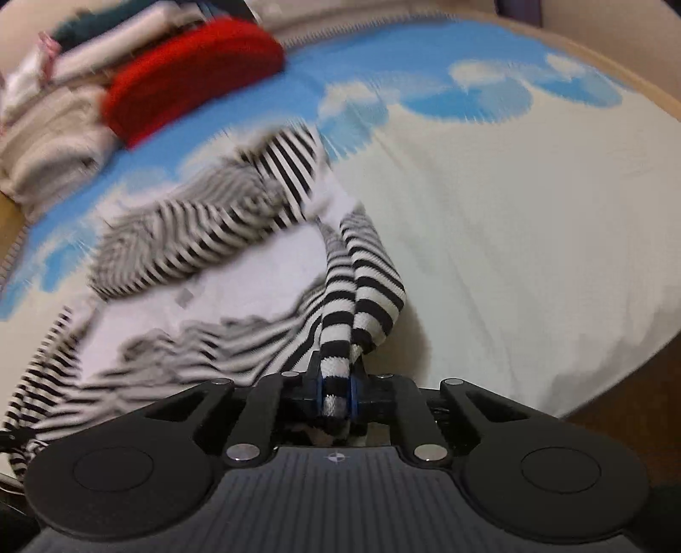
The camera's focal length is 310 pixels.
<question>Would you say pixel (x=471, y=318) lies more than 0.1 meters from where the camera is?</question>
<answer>Yep</answer>
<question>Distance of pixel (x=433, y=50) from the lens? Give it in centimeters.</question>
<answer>Approximately 66.9 centimeters</answer>
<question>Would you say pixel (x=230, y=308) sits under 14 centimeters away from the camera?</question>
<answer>Nope</answer>
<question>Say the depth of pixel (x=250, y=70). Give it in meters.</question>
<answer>Approximately 0.769 meters</answer>
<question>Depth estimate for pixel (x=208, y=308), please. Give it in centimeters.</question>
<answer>Approximately 31.2 centimeters</answer>
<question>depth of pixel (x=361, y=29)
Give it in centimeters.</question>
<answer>Approximately 100.2 centimeters</answer>
